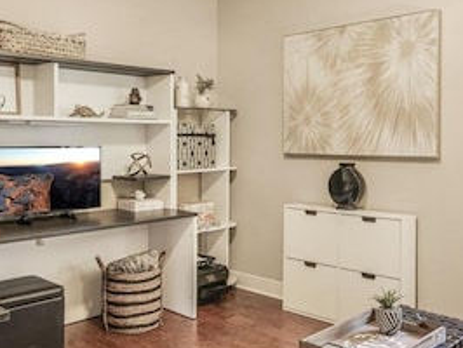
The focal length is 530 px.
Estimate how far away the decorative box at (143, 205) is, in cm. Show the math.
Edge pixels: (117, 204), (164, 204)
Actual size ≈ 34.2 cm
Apparent size = 164 − 117 = 47 px
Distance from the camera = focal length × actual size / apparent size = 530 × 34.2 / 47 = 385.7 cm
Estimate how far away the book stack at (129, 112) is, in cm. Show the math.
Edge pixels: (109, 111), (155, 112)
Actual size ≈ 33.0 cm
Apparent size = √((155 − 109)² + (112 − 111)²) = 46 px
Distance from the camera = focal length × actual size / apparent size = 530 × 33.0 / 46 = 380.2 cm
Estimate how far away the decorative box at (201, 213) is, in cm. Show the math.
Edge pixels: (180, 208), (215, 208)
Actual size ≈ 28.5 cm
Apparent size = 215 − 180 = 35 px
Distance from the camera = focal length × actual size / apparent size = 530 × 28.5 / 35 = 431.6 cm
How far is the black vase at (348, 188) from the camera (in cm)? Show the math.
Edge pixels: (347, 161), (347, 209)
Actual size ≈ 33.7 cm
Apparent size = 209 − 161 = 48 px
Distance from the camera = focal length × actual size / apparent size = 530 × 33.7 / 48 = 372.1 cm
